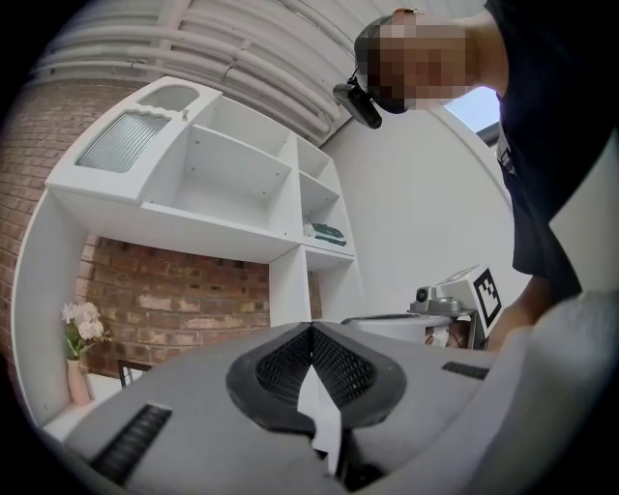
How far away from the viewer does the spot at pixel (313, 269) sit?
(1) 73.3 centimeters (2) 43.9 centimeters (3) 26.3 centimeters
(1) 73.3 centimeters
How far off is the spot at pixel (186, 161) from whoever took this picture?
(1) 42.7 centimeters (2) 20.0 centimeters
(1) 42.7 centimeters
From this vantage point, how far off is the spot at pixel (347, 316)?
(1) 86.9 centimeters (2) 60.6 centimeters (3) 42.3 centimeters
(2) 60.6 centimeters
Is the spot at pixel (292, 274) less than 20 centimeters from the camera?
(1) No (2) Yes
(1) No
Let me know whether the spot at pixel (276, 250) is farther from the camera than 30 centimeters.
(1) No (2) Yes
(2) Yes
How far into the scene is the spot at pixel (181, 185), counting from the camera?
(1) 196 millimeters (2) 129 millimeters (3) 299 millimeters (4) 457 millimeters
(4) 457 millimeters
